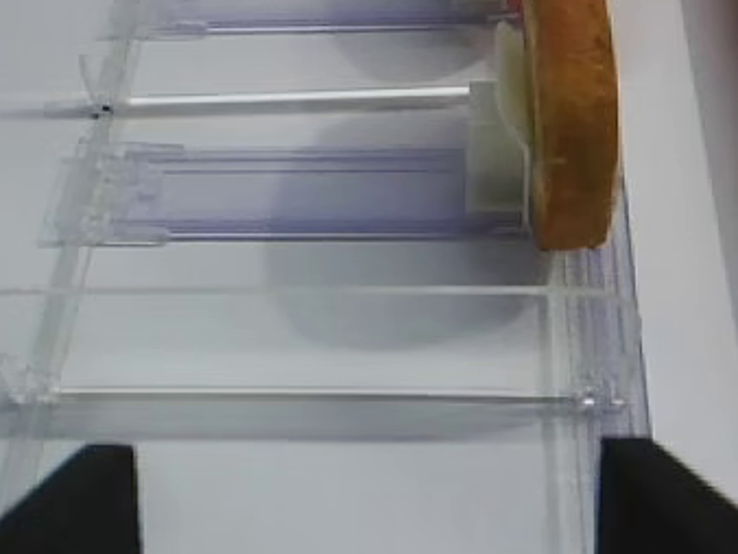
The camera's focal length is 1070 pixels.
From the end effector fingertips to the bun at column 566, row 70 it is 7.3 in.
